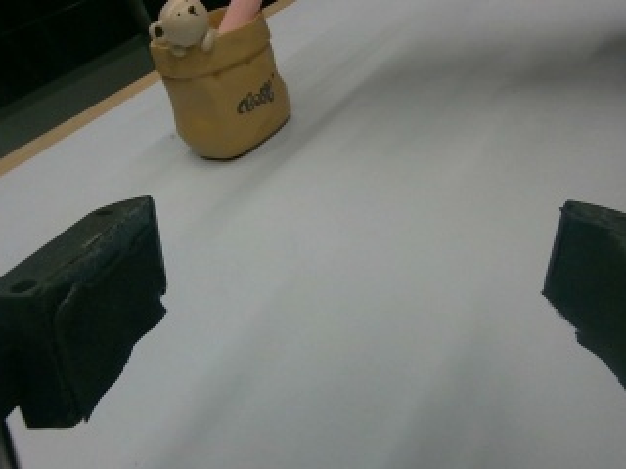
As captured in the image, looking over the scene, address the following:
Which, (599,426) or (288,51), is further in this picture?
(288,51)

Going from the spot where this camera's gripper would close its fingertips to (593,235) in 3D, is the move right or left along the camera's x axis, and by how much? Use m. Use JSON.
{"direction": "right", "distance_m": 0.037}

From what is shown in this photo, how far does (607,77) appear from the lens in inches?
10.71

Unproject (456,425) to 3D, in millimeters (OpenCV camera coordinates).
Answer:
(48, 63, 139)

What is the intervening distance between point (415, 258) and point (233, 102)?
15.8 cm

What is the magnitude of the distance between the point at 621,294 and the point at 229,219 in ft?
0.68

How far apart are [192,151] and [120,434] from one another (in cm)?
21.2

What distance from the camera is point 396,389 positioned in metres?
0.15

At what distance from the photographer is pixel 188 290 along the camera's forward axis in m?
0.21

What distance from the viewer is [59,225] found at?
11.32 inches

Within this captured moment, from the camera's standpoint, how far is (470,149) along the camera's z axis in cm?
24.8

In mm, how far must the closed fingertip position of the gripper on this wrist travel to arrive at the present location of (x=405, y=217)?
112

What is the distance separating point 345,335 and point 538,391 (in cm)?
7.2

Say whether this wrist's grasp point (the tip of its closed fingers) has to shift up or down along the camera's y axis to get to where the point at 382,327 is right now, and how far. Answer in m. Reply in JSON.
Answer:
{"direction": "down", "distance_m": 0.036}

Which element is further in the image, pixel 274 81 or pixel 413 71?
pixel 413 71

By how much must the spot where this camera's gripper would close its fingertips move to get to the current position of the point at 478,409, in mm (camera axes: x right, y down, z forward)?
(42, 57, 29)

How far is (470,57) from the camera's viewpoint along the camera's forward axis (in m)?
0.34

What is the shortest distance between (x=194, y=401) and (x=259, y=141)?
186 mm

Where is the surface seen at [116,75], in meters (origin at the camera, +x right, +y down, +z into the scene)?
(-0.755, -0.613, 1.645)

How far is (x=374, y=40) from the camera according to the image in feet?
1.34

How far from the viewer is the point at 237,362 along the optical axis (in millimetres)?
176

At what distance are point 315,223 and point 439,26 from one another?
0.921 feet

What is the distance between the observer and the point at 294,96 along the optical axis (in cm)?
35.3

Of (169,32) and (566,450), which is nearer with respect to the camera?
(566,450)

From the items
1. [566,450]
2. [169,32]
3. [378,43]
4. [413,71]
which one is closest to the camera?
[566,450]

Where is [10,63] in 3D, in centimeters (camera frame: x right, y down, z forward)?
(-102.7, -58.3, 146.3)

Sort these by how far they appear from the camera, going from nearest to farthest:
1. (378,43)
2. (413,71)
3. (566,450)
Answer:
(566,450) → (413,71) → (378,43)
